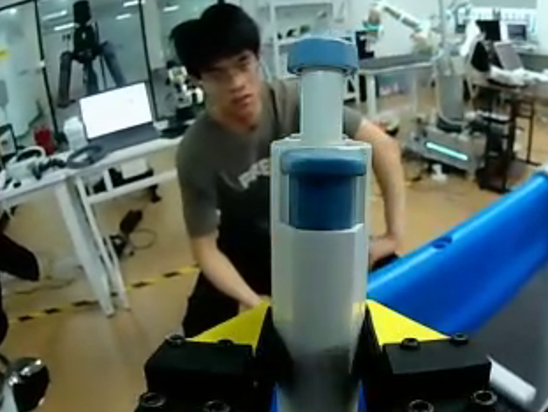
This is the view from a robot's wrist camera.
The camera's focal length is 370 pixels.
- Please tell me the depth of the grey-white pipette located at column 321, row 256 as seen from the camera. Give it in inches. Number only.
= 3.3
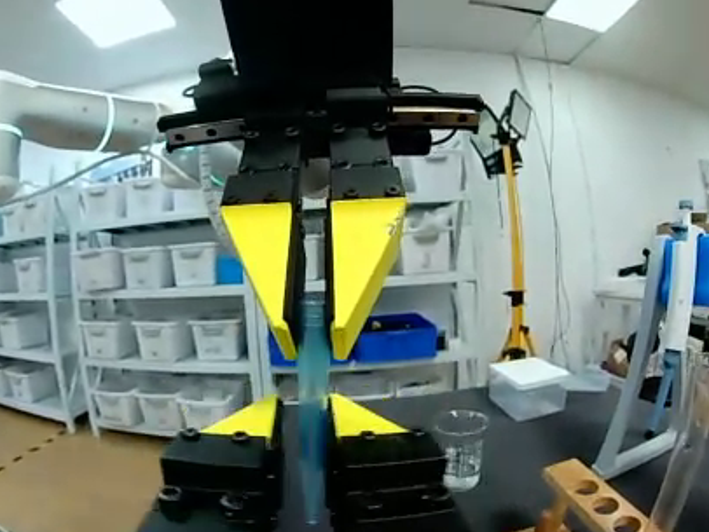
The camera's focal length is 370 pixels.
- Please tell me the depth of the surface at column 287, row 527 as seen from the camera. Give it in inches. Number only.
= 11.8
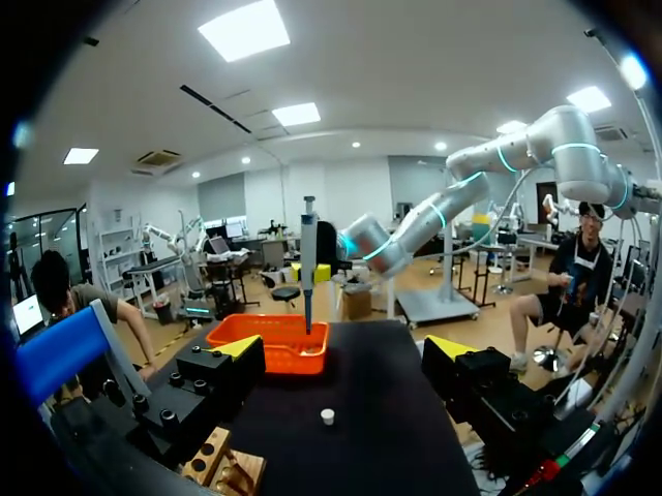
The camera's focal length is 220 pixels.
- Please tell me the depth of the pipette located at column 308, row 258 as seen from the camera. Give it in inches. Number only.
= 13.1
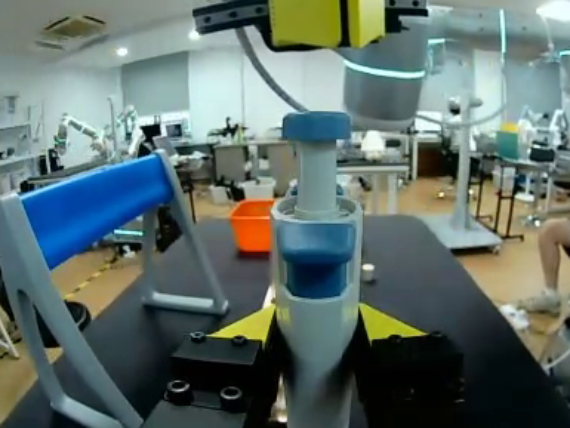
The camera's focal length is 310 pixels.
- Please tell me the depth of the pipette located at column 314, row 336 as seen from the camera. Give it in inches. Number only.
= 3.7
